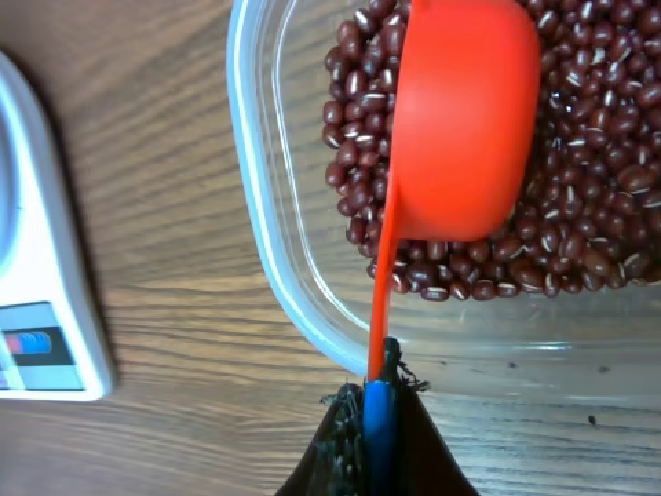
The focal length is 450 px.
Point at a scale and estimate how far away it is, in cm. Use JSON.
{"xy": [30, 356], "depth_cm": 26.1}
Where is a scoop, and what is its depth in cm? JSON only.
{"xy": [468, 84], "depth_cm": 9.4}
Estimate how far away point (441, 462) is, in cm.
6.1
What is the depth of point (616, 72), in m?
0.12
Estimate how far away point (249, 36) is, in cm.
10.5
